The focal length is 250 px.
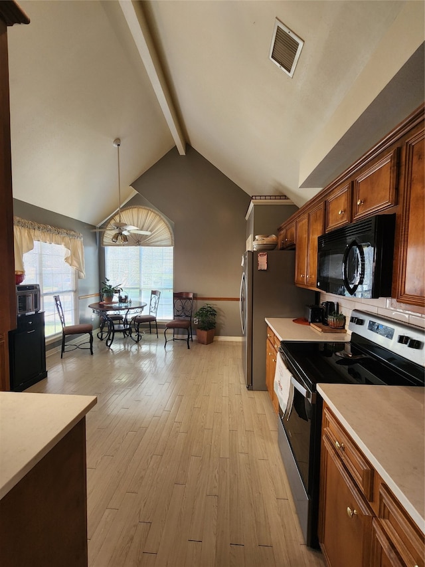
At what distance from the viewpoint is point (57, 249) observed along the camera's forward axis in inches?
179

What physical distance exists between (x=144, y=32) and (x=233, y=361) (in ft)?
13.5

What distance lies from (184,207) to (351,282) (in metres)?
4.26

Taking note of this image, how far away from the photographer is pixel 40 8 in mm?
2025

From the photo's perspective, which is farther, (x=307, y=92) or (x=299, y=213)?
(x=299, y=213)

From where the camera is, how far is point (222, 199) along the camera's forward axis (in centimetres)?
512

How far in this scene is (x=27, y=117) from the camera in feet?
8.79

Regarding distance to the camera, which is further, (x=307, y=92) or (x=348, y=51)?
(x=307, y=92)

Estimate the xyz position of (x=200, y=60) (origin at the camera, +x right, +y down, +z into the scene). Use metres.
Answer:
(-0.11, -2.14, 2.39)

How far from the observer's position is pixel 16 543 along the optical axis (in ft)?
2.41

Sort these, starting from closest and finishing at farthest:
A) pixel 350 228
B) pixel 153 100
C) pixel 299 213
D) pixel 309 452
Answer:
pixel 309 452, pixel 350 228, pixel 299 213, pixel 153 100

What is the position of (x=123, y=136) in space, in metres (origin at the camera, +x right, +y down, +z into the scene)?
(-1.37, -2.27, 3.87)

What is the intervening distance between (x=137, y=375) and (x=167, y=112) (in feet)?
12.1

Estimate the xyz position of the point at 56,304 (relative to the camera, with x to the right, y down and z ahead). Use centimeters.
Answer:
(-266, 35, 425)

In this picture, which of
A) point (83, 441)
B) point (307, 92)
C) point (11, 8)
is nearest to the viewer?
point (11, 8)

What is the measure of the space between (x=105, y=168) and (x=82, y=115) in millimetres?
1163

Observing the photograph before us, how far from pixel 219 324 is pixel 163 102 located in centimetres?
387

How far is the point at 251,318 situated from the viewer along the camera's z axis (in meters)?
3.05

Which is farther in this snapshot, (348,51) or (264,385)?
(264,385)

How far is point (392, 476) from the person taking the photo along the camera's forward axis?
718 millimetres

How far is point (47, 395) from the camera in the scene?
3.60 feet

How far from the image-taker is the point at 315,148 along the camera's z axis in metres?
2.11

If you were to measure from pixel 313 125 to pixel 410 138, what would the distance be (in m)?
1.15
